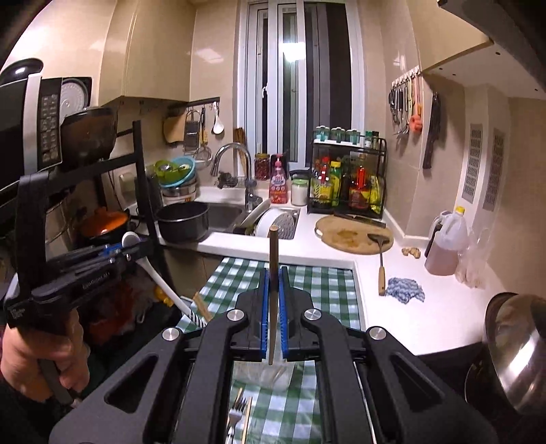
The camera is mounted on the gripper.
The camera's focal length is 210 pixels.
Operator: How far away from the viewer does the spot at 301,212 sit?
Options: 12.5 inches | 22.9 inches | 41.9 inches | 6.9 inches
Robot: 41.9 inches
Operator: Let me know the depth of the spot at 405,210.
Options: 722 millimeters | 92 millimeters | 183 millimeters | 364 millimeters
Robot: 722 millimeters
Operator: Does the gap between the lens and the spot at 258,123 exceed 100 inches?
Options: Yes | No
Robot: No
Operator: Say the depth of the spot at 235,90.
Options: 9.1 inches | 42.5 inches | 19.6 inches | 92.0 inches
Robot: 42.5 inches
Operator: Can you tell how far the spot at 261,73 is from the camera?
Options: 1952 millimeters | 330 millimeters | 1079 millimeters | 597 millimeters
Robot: 1079 millimeters
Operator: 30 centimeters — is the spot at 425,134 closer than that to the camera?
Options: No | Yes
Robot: No
